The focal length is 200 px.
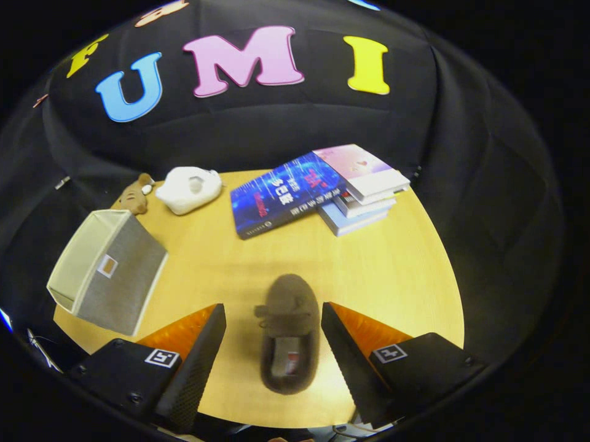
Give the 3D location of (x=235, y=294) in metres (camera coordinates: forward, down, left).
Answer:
(0.348, 0.161, 0.112)

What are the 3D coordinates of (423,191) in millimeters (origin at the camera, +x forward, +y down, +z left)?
(815, -164, -619)

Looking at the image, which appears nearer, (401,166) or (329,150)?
(329,150)

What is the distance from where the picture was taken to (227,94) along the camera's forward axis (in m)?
0.512

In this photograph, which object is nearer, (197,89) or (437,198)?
(197,89)

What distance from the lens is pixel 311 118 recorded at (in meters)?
0.613

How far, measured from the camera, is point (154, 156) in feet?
2.157

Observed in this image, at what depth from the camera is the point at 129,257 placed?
299mm

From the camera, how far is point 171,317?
30.8 centimetres

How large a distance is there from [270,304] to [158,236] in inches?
16.29

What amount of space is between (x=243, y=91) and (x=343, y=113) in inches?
13.81

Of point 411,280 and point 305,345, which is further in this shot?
point 411,280

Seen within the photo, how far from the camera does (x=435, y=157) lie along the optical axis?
0.675 metres

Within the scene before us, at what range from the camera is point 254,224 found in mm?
427

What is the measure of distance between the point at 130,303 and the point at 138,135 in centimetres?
72.9

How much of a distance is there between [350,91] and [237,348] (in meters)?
0.852

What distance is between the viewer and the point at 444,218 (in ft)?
2.291

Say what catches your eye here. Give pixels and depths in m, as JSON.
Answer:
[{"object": "box", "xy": [105, 269], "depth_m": 0.228}, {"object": "brown shoe", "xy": [288, 334], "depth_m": 0.235}]
